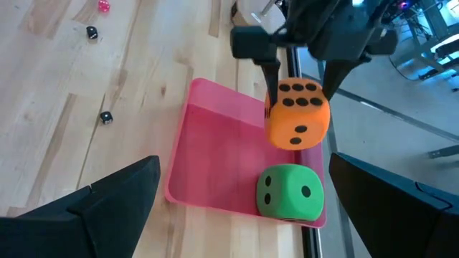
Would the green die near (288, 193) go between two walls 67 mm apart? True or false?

false

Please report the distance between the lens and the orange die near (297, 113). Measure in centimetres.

30.5 cm.

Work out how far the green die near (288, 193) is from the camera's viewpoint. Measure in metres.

Close to 0.337 m.

